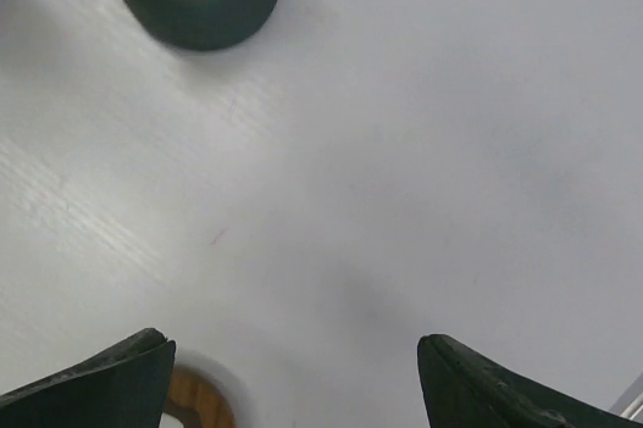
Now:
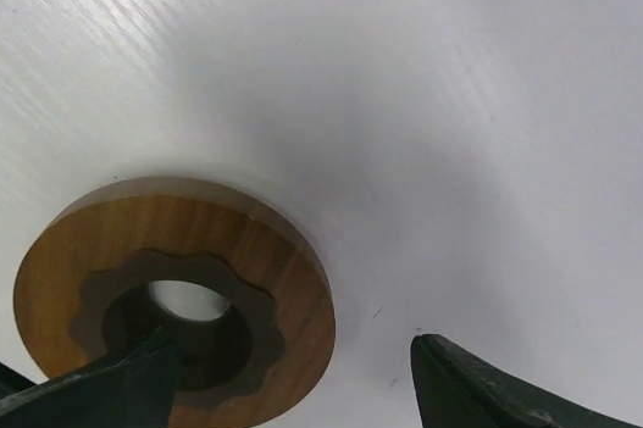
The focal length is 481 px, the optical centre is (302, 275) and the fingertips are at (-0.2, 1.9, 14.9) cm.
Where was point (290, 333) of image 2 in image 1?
out of view
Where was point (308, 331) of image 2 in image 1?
[218, 426]
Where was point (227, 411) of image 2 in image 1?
out of view
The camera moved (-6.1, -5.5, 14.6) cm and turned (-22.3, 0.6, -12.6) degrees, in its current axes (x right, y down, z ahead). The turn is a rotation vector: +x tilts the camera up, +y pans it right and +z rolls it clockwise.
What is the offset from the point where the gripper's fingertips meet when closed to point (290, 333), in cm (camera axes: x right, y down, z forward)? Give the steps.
Match in image 1: out of view, so can't triangulate
Depth ≈ 15.3 cm
Right of the camera = (x - centre x) × depth / focal length = (290 - 302) × 15.3 / 481 = -0.4 cm
Down from the camera = (y - centre y) × depth / focal length = (333 - 275) × 15.3 / 481 = 1.8 cm
Offset = (right, down, depth) - fingertips = (-0.4, 1.8, 15.3) - (-0.2, 1.9, 14.9) = (-0.2, -0.1, 0.4) cm
Between the fingers? yes
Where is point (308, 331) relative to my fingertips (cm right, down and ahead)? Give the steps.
Match in image 1: (218, 426)
Lens distortion: small
With the camera's turn undone = (218, 426) rotated by (22.3, -0.6, 12.6) degrees = (206, 214)
Shift in y = 214 - 331 = -117 px
Pixels from centre = 214 - 275 = -61 px
Depth = (focal length × move down - pixels from centre × move ahead) / shift = (481 × (-5.5) - (-61) × 14.6) / (-117) = (-2645.5 - (-890.6)) / (-117) = -1754.9 / (-117) = 15.0 cm
Right of the camera = (x - centre x) × depth / focal length = (308 - 302) × 15.0 / 481 = 0.2 cm
Down from the camera = (y - centre y) × depth / focal length = (331 - 275) × 15.0 / 481 = 1.7 cm
Offset = (right, down, depth) - fingertips = (0.2, 1.7, 15.0) - (-0.2, 1.9, 14.9) = (0.4, -0.2, 0.1) cm
Between the fingers? yes
